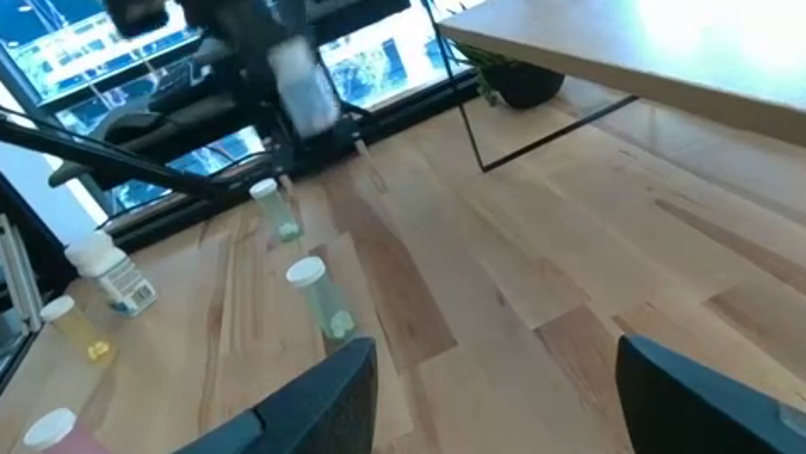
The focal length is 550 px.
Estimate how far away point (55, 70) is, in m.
2.75
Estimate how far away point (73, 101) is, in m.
2.80
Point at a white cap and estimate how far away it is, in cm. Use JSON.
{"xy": [51, 427], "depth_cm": 32.5}
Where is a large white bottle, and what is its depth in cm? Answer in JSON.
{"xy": [312, 104], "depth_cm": 69.0}
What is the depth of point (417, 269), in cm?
44.9
